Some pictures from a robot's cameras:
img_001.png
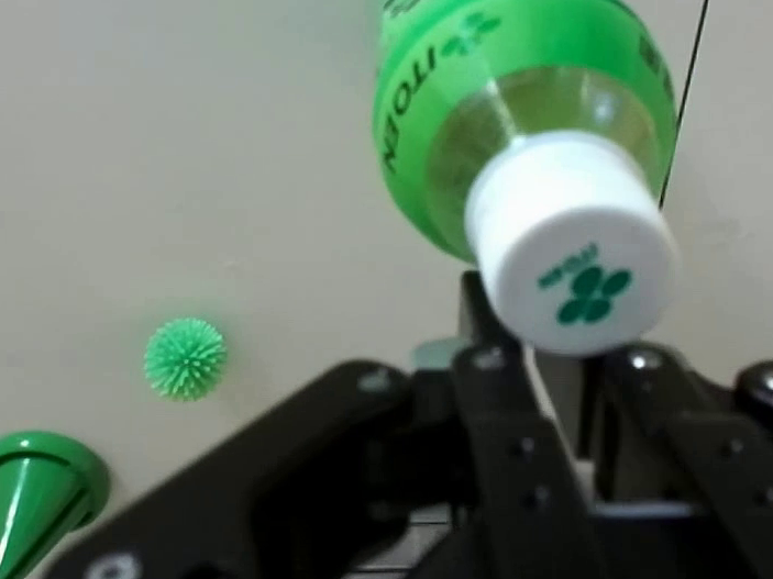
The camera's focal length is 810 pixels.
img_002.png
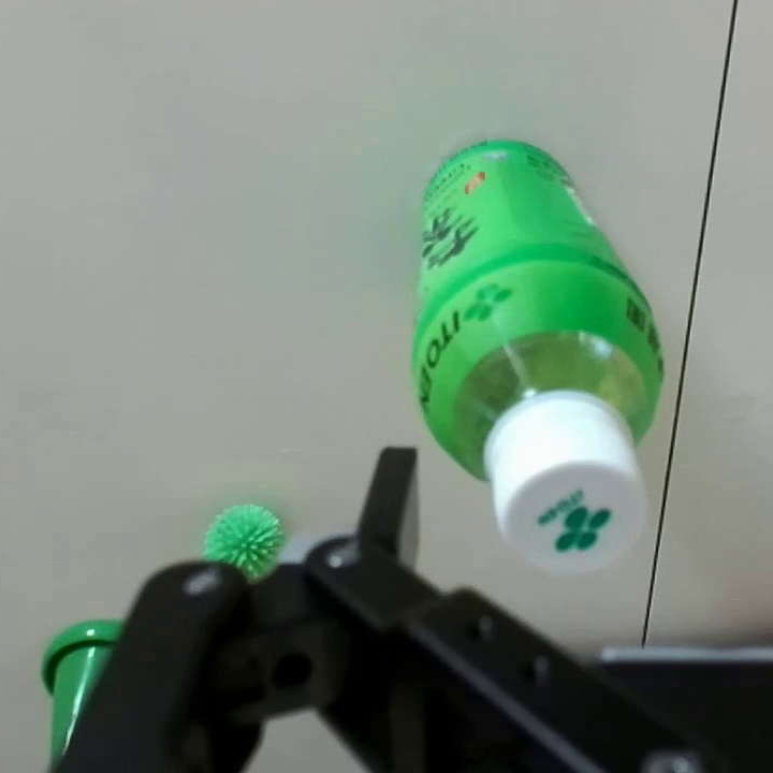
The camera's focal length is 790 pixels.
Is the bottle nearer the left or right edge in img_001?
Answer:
Right
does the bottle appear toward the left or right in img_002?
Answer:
Right
